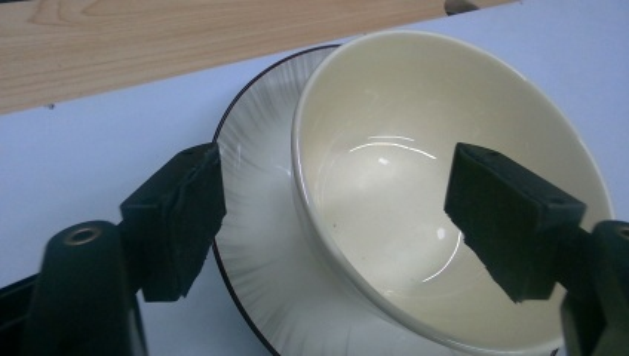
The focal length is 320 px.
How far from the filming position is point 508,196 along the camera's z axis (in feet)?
0.259

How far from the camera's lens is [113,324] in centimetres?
5.0

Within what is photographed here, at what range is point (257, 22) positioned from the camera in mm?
245

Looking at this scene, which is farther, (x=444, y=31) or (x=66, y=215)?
(x=444, y=31)

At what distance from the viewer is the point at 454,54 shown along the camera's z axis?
13.8cm

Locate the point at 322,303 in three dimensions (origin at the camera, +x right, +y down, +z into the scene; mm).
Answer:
(4, 56, 142)

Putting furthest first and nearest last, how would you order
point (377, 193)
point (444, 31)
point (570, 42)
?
1. point (570, 42)
2. point (444, 31)
3. point (377, 193)

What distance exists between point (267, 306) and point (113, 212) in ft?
0.272

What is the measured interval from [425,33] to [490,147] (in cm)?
6.3

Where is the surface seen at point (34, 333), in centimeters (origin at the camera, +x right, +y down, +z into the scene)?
(-4.1, 2.3, 4.8)

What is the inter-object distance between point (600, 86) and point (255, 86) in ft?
1.040

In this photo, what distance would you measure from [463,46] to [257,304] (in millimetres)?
135

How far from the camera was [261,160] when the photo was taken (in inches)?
6.25

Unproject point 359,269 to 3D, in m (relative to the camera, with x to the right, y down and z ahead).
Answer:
(0.023, 0.045, 0.156)

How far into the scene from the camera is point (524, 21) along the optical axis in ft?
0.997

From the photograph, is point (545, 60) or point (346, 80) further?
point (545, 60)

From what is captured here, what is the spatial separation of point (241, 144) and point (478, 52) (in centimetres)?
11.2

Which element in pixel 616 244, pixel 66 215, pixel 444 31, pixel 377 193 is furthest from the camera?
pixel 444 31

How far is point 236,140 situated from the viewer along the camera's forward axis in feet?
0.482

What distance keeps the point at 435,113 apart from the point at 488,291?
0.303 feet

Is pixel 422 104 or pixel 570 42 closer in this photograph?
pixel 422 104

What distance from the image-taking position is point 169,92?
17.9cm

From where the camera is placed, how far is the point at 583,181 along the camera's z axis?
12.5cm
